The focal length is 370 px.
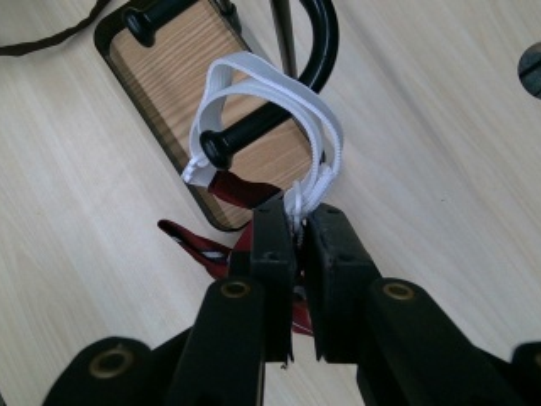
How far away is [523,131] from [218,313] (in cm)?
31.3

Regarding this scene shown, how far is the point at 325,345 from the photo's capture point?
0.256 feet

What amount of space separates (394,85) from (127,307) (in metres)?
0.280

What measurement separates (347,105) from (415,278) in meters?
0.145

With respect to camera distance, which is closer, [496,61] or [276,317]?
[276,317]

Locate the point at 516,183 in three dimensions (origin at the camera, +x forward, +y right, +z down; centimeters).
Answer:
(28.7, 18.9, -1.5)

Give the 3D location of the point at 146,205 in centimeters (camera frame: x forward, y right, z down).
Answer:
(29.8, -10.2, 0.2)

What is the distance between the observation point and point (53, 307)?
29.5 cm

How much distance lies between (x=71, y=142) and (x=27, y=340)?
0.553 feet

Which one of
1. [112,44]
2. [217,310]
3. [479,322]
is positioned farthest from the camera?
[112,44]

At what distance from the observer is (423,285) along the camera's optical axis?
28.5cm

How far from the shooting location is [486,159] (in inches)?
11.39

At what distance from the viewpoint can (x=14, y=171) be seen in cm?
30.6

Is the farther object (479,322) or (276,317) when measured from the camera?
(479,322)

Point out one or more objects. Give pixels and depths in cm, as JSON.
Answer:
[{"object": "white elastic strap", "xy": [273, 93], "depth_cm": 8.9}]

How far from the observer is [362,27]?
0.991ft

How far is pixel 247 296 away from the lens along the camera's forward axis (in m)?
0.070

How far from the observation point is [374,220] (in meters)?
0.290
